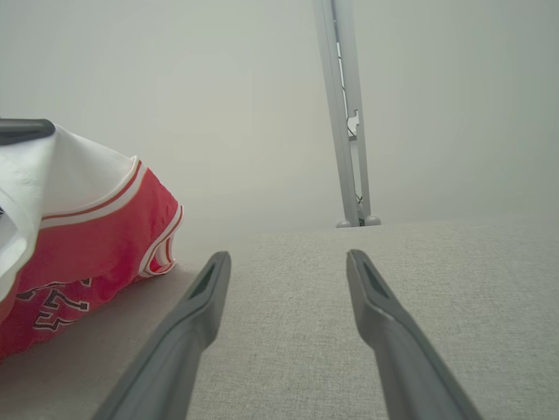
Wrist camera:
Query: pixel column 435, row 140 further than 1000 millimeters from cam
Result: No
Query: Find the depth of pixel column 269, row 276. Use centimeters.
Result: Estimated at 34.4 centimeters.
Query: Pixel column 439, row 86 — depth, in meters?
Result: Roughly 0.576 meters.
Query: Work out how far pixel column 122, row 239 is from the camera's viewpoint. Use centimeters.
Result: Looks like 27.8 centimeters.
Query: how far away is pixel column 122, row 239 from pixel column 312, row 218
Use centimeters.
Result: Around 53.4 centimeters, point to point.
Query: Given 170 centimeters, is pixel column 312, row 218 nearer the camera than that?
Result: Yes
